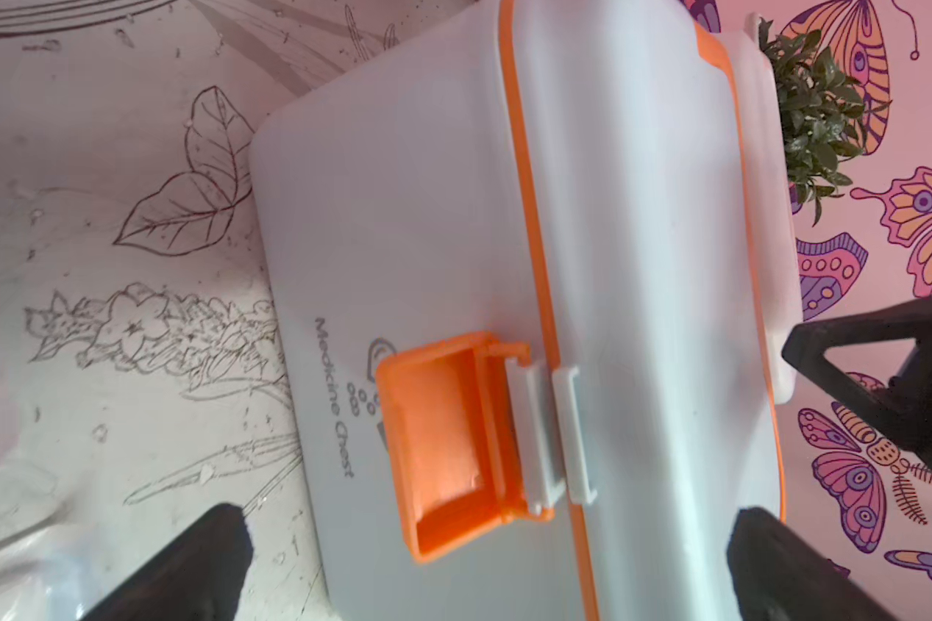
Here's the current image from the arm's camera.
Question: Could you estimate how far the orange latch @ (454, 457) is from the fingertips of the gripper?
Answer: 1.1 inches

